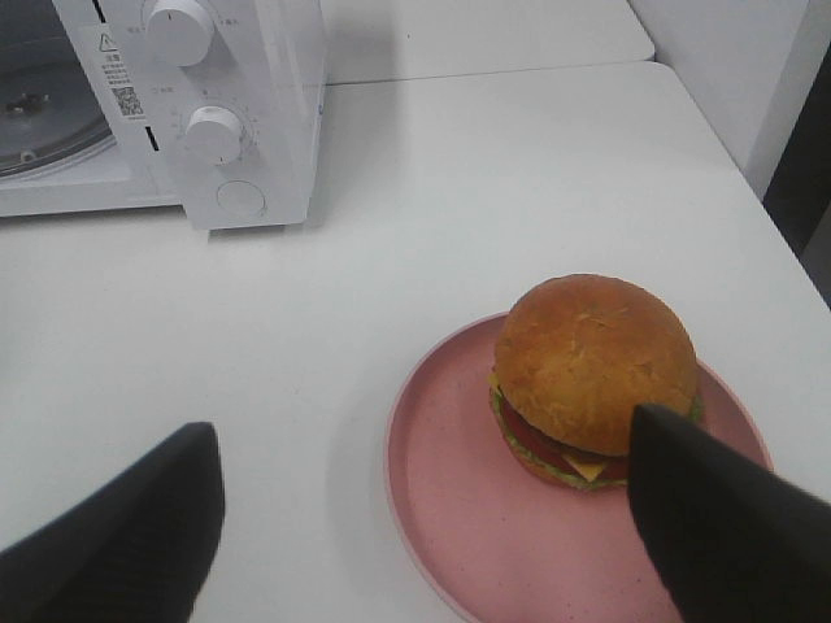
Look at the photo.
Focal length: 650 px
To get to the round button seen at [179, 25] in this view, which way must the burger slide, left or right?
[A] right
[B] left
[B]

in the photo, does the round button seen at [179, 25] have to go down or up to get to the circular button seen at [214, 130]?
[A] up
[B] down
[B]

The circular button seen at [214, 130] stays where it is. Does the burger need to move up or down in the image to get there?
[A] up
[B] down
[A]

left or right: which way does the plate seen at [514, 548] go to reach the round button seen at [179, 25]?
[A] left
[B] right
[A]

